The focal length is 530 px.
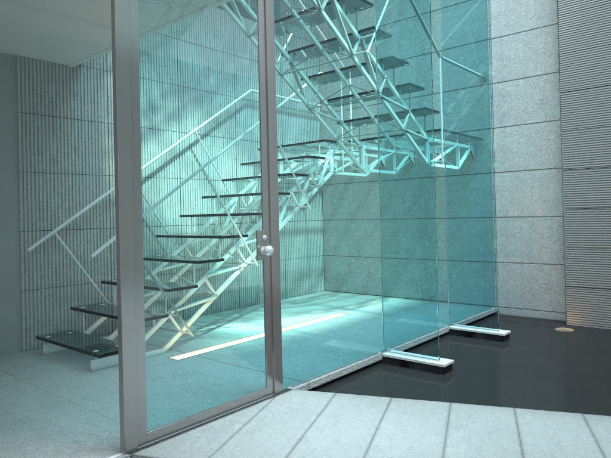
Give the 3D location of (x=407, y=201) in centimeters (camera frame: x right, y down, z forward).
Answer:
(62, -6, 322)

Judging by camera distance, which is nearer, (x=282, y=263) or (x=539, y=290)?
(x=282, y=263)

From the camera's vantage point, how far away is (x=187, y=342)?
2203mm

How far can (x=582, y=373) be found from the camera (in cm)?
299

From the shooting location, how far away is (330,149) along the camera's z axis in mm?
2973

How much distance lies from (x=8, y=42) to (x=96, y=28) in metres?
0.66

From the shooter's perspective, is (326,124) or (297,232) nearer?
(297,232)

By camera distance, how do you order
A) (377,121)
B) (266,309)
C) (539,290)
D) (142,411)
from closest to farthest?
1. (142,411)
2. (266,309)
3. (377,121)
4. (539,290)

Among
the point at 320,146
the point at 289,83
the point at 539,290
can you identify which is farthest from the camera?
the point at 539,290

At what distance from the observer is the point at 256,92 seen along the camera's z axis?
8.34ft

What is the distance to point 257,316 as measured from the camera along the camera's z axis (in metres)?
2.51

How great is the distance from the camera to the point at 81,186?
390cm

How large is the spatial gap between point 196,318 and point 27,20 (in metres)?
2.01

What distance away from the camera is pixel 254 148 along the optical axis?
252 cm

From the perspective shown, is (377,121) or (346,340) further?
(377,121)

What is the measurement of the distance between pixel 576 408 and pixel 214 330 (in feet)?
5.62

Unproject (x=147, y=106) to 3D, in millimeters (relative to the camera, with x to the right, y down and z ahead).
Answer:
(-622, -411, 2084)

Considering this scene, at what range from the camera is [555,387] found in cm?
277

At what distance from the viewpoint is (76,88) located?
3.89 metres

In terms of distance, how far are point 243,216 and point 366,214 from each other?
3.33 feet

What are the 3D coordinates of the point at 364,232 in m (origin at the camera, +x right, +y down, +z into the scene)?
(0.36, 0.13, 3.21)

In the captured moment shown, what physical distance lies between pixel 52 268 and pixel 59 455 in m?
2.03

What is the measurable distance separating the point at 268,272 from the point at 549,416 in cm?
138
